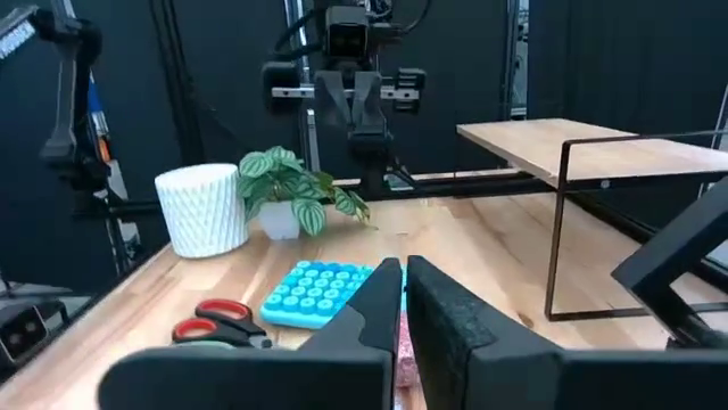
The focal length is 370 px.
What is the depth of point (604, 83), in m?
1.45
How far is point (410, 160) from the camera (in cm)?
156.9
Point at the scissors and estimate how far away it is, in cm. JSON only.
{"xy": [223, 324], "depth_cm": 38.8}
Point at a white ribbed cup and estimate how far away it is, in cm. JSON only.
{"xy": [203, 210], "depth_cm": 53.2}
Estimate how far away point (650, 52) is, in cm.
140.6
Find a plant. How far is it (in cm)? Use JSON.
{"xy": [274, 181], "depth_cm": 55.2}
